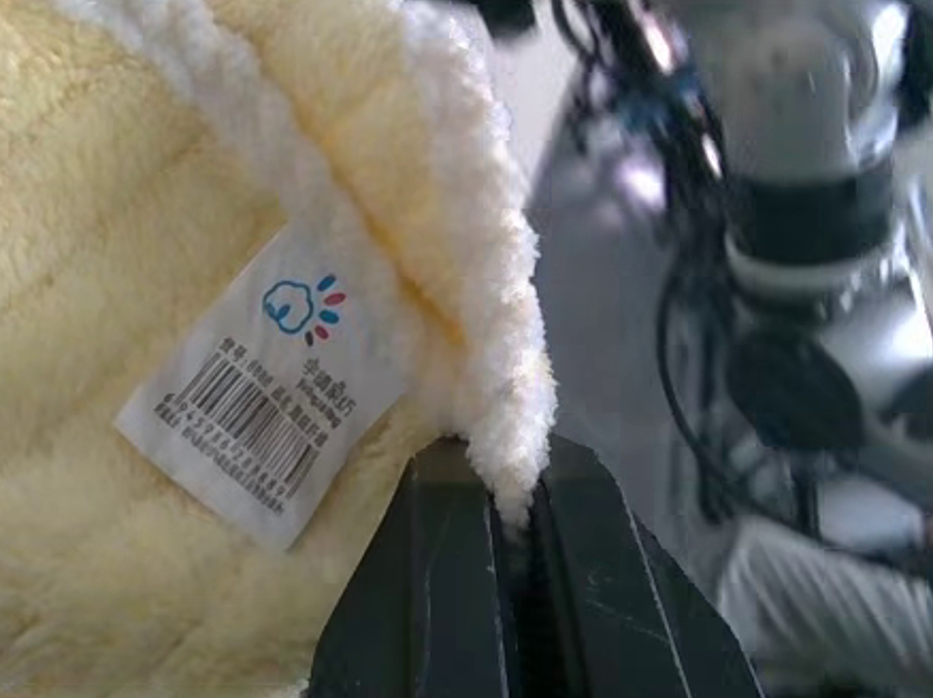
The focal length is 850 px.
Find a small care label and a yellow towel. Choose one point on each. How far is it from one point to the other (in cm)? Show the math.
Small care label: pixel (256, 411), depth ≈ 10.3 cm
Yellow towel: pixel (24, 128), depth ≈ 9.8 cm
Offset in the image plane ≈ 4.3 cm
Depth offset = 10.3 - 9.8 = 0.5 cm
Total distance = √(offset in the image plane² + depth offset²) = √(4.3² + 0.5²) = 4.3 cm
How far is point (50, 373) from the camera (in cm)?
10.1
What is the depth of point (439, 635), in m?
0.06
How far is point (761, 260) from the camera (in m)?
0.31
